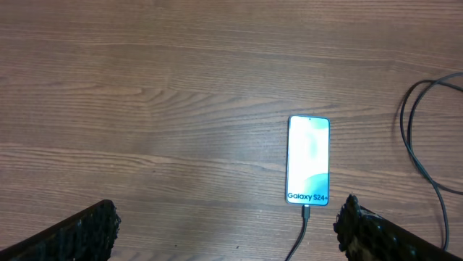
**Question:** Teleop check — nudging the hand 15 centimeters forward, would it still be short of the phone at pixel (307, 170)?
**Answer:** yes

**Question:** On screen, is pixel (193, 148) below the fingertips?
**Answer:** no

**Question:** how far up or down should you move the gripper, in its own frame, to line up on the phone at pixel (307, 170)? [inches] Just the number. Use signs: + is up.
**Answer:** -6.9

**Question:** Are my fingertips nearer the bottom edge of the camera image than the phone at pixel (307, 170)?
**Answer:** yes

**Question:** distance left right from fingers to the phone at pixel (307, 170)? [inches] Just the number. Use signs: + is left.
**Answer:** -5.3

